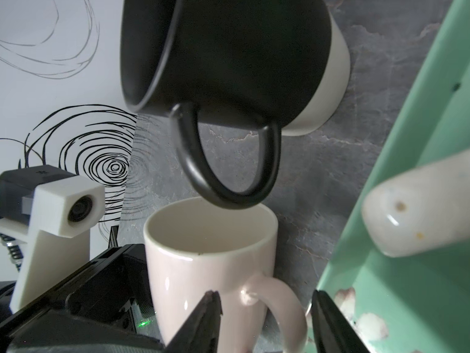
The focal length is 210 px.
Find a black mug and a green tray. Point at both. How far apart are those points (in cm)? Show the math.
Black mug: pixel (246, 64), depth ≈ 7.1 cm
Green tray: pixel (469, 302), depth ≈ 8.1 cm
Gap in the image plane ≈ 12.0 cm
Depth gap = 8.1 − 7.1 = 1.0 cm
Total distance = √(gap in the image plane² + depth gap²) = √(12.0² + 1.0²) = 12.0 cm
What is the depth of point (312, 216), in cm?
13.8
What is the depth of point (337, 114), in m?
0.129
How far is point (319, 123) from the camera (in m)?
0.132
